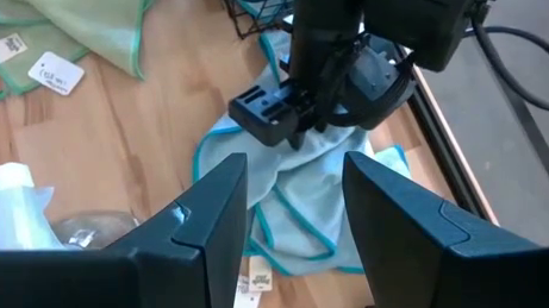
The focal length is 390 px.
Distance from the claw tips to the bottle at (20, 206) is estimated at 12.5 cm.
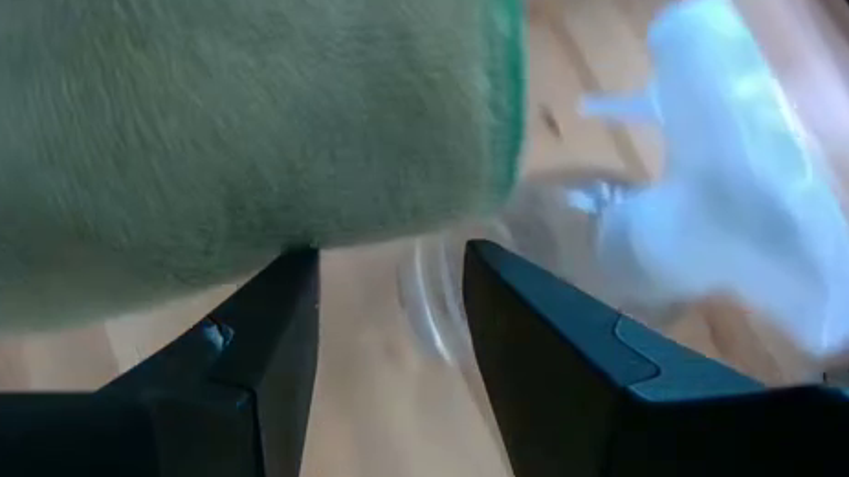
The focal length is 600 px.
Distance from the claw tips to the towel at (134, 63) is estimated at 6.2 cm.
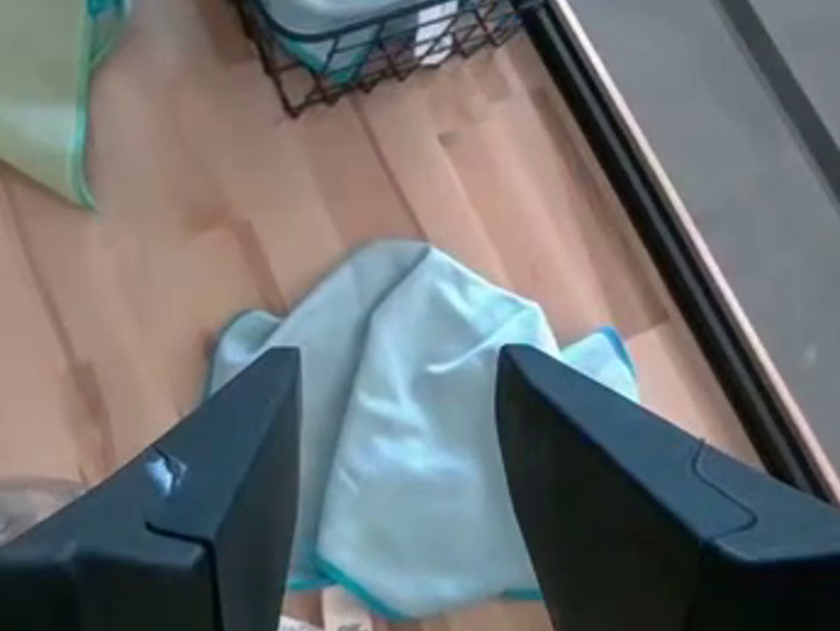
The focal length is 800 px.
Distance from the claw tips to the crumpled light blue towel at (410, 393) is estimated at 32.2 cm.
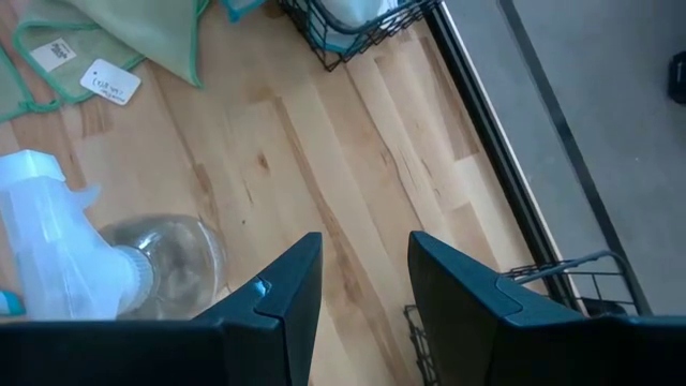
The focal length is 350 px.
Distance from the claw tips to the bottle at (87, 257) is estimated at 10.6 cm.
